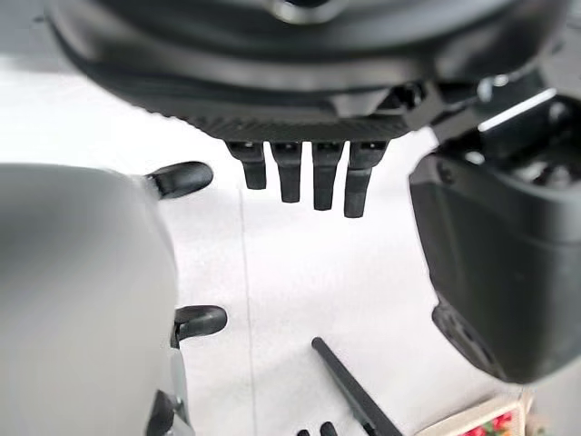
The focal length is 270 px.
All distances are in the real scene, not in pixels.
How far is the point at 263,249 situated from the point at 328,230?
0.16 m

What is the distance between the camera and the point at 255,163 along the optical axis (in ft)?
0.42

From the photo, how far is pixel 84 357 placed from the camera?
0.488ft

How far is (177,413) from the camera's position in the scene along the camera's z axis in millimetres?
222

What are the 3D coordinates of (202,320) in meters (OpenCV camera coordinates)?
(-0.210, 0.187, 0.561)

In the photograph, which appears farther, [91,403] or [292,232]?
[292,232]

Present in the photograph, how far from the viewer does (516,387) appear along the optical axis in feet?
3.42

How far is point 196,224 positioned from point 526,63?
567 mm

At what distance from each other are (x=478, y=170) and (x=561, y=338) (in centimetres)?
4.4

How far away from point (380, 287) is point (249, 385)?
400mm

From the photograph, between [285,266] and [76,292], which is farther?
[285,266]

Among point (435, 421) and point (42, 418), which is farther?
point (435, 421)

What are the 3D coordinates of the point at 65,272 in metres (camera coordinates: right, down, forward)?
(-0.144, 0.027, 0.164)

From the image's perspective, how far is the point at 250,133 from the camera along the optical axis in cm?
7.7

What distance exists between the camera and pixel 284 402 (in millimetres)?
676

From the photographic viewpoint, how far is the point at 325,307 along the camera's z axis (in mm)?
681

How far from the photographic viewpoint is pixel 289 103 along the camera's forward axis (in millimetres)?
58

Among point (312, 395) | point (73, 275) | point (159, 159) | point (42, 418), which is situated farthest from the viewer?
point (312, 395)

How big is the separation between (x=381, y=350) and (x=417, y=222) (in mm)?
782

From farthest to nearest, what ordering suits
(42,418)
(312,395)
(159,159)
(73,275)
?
(312,395), (159,159), (73,275), (42,418)

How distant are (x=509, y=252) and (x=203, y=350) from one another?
641 mm

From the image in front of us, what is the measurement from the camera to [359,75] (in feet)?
0.17

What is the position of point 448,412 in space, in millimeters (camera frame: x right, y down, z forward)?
(465, 607, 910)
